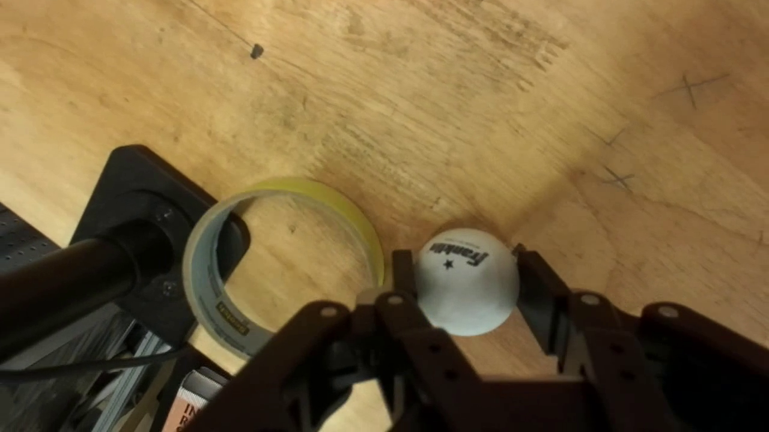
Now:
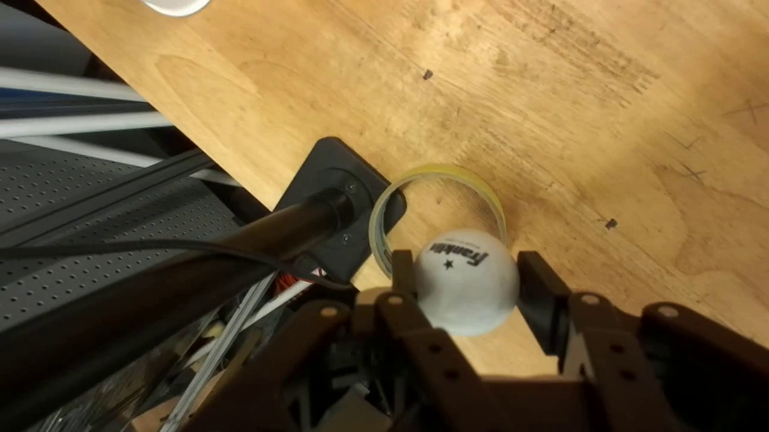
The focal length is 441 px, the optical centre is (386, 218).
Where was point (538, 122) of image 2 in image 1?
[413, 115]
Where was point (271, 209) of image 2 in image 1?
[64, 247]
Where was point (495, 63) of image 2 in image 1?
[347, 32]
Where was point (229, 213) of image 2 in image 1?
hidden
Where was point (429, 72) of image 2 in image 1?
[258, 47]
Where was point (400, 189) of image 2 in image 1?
[237, 215]
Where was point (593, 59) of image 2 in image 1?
[479, 23]
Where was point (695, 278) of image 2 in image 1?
hidden
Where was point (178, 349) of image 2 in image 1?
[80, 389]
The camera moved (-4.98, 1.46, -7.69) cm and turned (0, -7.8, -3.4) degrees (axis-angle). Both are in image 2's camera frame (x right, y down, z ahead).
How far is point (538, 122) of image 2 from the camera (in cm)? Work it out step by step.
Match in image 1: (413, 115)
Lens distortion: small
Without the rotation = (413, 115) rotated by (0, 7.8, 3.4) degrees = (480, 117)
Disparity in x = 480 − 538 = -58 px
Pixels from centre = 480 − 386 = 94 px
Depth = (focal length × move right − pixels from centre × move ahead) / disparity = (441 × (-4.98) − 94 × (-7.69)) / (-58) = (-2196.18 − (-722.86)) / (-58) = -1473.32 / (-58) = 25.4 cm
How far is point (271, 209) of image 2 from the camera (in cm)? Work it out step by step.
Match in image 1: (64, 247)
Lens distortion: small
Without the rotation = (64, 247) rotated by (0, 7.8, 3.4) degrees = (147, 229)
Disparity in x = 147 − 271 = -124 px
Pixels from centre = 147 − 386 = -239 px
Depth = (focal length × move right − pixels from centre × move ahead) / disparity = (441 × (-4.98) − (-239) × (-7.69)) / (-124) = (-2196.18 − 1837.91) / (-124) = -4034.09 / (-124) = 32.5 cm
